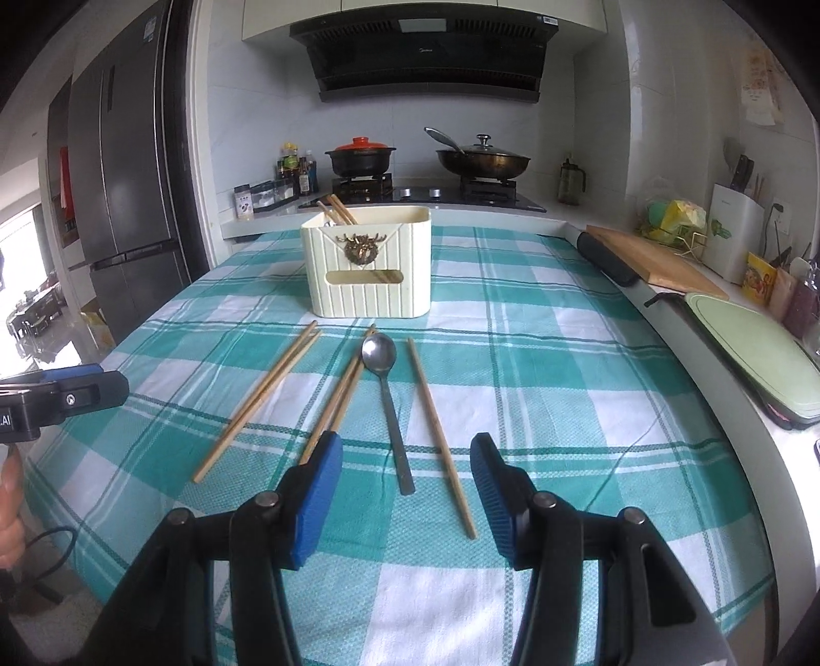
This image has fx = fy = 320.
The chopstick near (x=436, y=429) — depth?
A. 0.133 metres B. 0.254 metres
B
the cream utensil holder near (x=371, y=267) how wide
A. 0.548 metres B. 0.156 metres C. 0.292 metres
B
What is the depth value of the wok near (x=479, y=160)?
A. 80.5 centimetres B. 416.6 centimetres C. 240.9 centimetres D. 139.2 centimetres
A
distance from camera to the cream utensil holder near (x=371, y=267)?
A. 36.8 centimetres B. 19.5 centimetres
A
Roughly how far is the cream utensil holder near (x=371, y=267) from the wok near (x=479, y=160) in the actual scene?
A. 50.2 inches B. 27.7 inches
B
